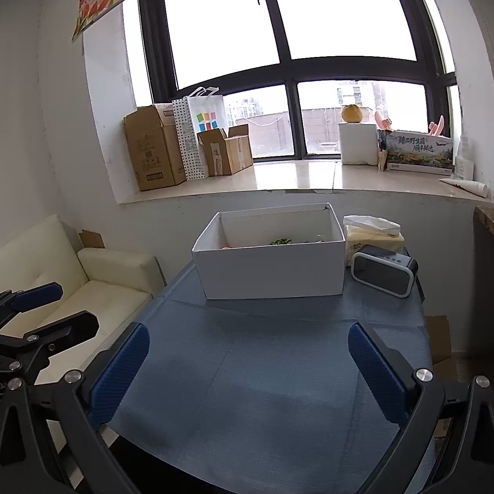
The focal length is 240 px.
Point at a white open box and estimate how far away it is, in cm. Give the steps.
Location: (274, 272)
Edges: (193, 260), (344, 248)
Size in pixels = √((344 - 193)² + (260 - 248)²) = 151 px
Physical size ≈ 27.9 cm
Depth = focal length · physical size / size in pixels = 240 · 27.9 / 151 = 44.3 cm
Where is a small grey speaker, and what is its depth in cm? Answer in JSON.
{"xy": [384, 269], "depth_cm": 40.7}
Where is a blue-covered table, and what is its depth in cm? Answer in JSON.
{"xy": [262, 368], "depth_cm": 34.0}
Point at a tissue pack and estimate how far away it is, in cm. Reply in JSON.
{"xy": [373, 234], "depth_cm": 47.2}
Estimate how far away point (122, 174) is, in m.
0.98
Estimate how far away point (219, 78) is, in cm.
103.6
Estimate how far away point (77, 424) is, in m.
0.04
